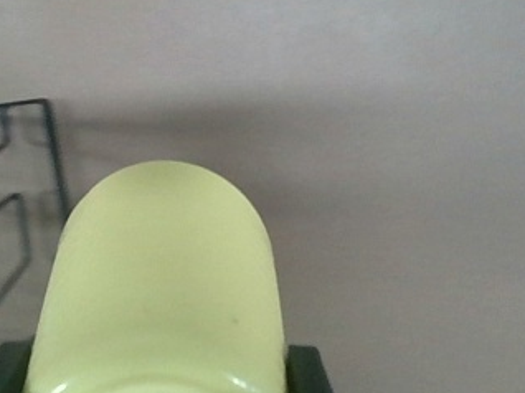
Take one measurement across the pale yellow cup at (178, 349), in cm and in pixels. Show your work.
Real size ≈ 5.3 cm
Edge pixels: (33, 349), (283, 349)
Size in pixels = 283 - 33 = 250 px
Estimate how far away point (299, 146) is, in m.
0.37
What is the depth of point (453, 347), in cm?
37.7
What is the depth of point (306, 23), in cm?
35.8
